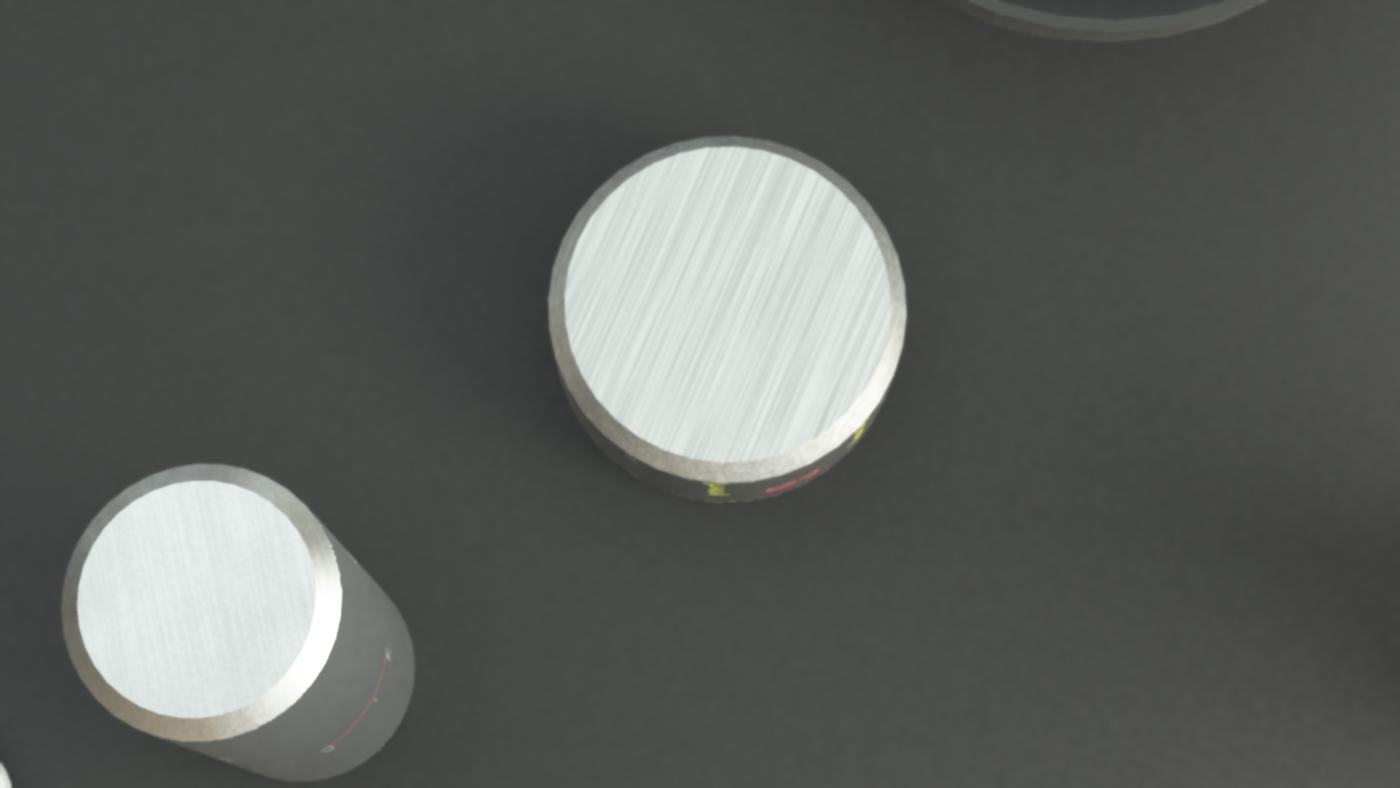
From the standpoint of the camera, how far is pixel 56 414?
1.965ft

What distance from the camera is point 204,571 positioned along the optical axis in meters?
0.456

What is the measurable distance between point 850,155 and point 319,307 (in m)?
0.139

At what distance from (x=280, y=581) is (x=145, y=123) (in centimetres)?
20.1

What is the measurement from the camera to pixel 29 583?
0.590 meters

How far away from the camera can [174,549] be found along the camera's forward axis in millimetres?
457

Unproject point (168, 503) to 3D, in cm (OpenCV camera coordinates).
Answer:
(-10.1, 2.1, 45.8)

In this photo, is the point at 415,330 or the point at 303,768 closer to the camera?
the point at 303,768

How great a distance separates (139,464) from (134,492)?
0.139 m

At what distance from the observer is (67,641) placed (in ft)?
1.497

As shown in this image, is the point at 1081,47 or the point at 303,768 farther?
the point at 1081,47

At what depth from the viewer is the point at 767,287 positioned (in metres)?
0.571

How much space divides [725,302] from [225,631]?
0.539 ft

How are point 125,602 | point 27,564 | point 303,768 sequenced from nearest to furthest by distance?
point 125,602, point 303,768, point 27,564

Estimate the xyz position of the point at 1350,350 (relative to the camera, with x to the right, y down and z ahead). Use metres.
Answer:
(0.163, -0.011, 0.604)

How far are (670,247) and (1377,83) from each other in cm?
19.2

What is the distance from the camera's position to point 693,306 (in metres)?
0.569

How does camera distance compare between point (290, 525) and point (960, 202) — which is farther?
point (960, 202)

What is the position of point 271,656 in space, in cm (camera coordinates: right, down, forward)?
(-8.0, 4.9, 45.2)

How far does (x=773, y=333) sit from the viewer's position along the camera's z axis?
1.864 ft

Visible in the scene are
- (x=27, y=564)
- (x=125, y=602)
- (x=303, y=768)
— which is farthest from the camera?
(x=27, y=564)

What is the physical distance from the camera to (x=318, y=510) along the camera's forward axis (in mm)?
594

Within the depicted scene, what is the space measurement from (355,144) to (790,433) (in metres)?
0.141
